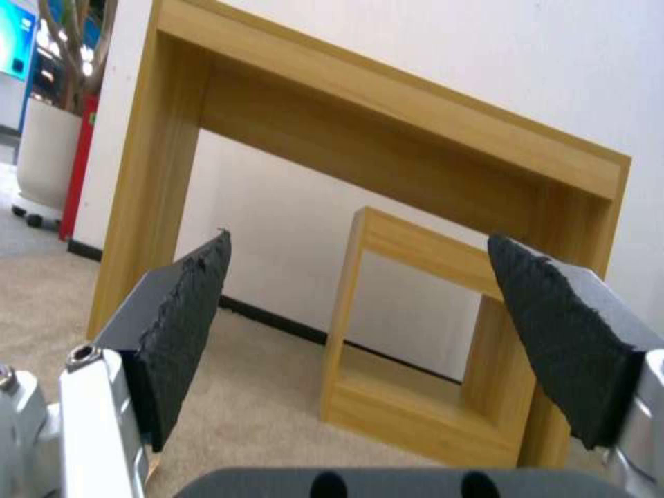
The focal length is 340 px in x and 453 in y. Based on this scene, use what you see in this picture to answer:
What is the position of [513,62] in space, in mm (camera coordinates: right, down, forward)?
(842, -660, 1588)

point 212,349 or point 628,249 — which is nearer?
point 212,349

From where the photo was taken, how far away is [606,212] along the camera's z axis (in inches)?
37.71

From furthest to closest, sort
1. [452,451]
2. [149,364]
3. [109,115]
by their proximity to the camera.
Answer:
[109,115] → [452,451] → [149,364]

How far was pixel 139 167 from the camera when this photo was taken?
98.1cm

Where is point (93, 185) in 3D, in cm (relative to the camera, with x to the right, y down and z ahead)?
(-115.3, -22.6, 159.7)

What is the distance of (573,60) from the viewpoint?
1593 mm

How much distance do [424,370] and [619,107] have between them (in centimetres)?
132.5

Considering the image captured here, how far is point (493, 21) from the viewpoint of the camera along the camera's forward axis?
1581 millimetres

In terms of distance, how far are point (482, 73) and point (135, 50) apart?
1.657 m

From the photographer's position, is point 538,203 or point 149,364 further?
point 538,203

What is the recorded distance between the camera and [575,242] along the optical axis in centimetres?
103.3

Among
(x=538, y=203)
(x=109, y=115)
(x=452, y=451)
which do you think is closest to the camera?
(x=452, y=451)

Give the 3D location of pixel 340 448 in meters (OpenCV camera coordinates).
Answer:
(0.015, 0.399, 0.896)

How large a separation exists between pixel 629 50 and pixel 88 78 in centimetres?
285.7

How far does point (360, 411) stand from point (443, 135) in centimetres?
64.3

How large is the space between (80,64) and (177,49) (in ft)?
4.513

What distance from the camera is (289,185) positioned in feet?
5.445

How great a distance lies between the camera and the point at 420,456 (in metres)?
0.988

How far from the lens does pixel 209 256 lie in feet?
0.372

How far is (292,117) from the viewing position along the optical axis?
4.292ft

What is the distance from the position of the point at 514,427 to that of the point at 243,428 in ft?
2.598

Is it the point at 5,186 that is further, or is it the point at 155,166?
the point at 5,186
